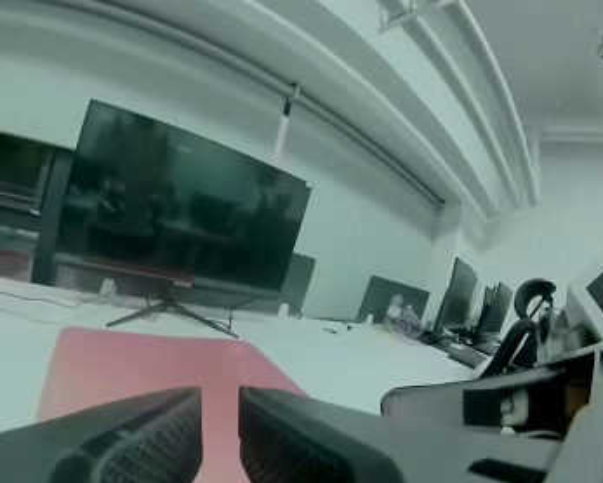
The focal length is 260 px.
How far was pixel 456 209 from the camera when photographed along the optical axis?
8.176 ft

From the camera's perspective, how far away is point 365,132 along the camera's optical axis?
1.654 m

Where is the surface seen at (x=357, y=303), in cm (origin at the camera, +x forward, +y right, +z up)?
(183.8, 38.9, -41.6)

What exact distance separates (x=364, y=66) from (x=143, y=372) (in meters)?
1.599

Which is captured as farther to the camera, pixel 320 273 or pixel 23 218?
pixel 320 273

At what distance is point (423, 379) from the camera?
2.612 ft

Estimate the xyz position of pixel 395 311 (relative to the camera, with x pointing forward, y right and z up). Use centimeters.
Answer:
(142.5, 51.2, -36.6)

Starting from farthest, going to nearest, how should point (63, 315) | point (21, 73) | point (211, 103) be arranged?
point (211, 103) > point (21, 73) > point (63, 315)

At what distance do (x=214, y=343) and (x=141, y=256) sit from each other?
26.9 cm

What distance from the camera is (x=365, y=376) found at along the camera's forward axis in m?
0.685

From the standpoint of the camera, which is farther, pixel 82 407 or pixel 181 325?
pixel 181 325

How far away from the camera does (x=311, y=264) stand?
3.502ft

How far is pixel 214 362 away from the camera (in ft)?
1.570

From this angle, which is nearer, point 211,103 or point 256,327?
point 256,327

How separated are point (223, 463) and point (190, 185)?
0.553m

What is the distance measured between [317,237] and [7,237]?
1.470m

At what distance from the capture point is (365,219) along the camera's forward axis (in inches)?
70.54

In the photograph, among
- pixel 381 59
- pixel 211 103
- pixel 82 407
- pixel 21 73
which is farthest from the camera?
pixel 381 59

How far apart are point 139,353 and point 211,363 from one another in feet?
0.466

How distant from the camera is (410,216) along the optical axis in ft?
7.261

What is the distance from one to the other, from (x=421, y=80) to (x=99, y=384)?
1977 mm

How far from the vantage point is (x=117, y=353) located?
14.19 inches

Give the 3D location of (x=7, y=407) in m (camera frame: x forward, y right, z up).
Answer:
(0.143, -0.316, -0.191)
